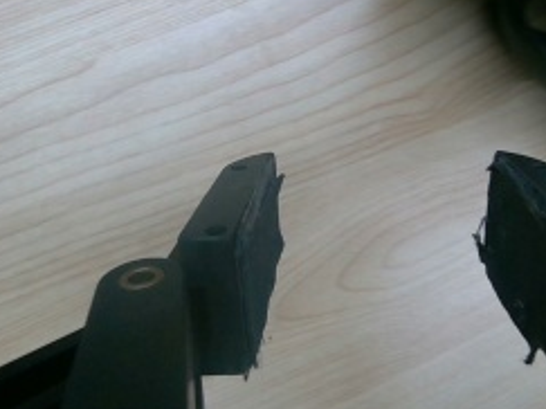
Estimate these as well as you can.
The spot at pixel x=230, y=358 sits 3.4 inches from the camera.
Straight-line distance, the spot at pixel x=477, y=169 to the spot at pixel x=59, y=104: 7.2 inches.
The camera is separated from the spot at pixel x=477, y=169 by 8.3 inches.
Between the spot at pixel x=147, y=329 and the spot at pixel x=88, y=12, the one that lies farther from the camera is the spot at pixel x=88, y=12.
The distance of the spot at pixel x=230, y=358 from the spot at pixel x=88, y=12 is about 7.4 inches.
Along the camera's viewing axis, the spot at pixel x=138, y=232 is 8.5 inches out.
The spot at pixel x=59, y=104 lies at roughly 8.7 inches from the camera.
The camera depth at the spot at pixel x=315, y=385 is 8.2 inches.
